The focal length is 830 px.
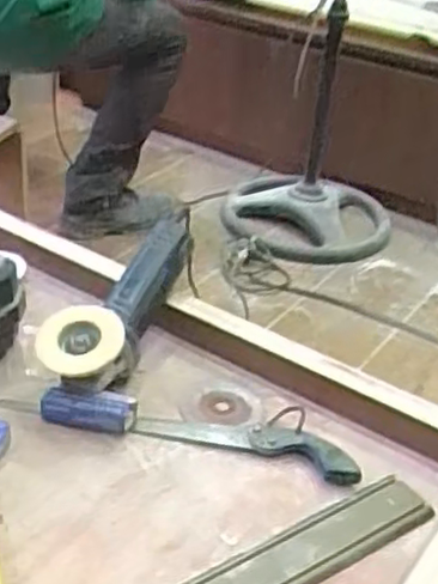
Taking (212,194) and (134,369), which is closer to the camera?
(134,369)

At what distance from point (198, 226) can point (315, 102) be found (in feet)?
1.570

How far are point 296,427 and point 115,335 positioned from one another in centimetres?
22.4

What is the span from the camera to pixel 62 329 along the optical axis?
894 millimetres

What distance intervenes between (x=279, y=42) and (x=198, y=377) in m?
1.475

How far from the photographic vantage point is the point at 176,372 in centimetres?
100.2

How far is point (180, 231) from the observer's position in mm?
1091

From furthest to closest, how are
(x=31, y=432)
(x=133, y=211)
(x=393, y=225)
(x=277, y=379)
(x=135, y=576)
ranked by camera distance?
(x=393, y=225) > (x=133, y=211) > (x=277, y=379) > (x=31, y=432) > (x=135, y=576)

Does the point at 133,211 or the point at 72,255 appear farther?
the point at 133,211

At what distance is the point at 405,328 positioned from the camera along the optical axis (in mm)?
1810

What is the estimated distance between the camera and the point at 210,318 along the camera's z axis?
40.58 inches

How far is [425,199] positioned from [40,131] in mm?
1095

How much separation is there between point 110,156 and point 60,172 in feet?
1.311

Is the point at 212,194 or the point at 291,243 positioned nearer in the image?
the point at 291,243

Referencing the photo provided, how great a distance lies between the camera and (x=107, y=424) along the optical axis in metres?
0.883

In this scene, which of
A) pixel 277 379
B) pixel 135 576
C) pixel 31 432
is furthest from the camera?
pixel 277 379

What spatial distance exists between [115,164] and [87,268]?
925mm

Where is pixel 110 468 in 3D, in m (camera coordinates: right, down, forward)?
(-0.112, 0.183, 0.853)

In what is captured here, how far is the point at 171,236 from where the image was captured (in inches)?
43.11

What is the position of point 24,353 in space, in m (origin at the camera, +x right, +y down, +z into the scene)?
(-0.237, 0.075, 0.994)

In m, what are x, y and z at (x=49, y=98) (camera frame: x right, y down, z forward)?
(-0.523, -0.597, 2.537)

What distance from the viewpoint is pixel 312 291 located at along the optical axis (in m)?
1.884

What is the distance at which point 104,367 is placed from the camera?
2.854 ft
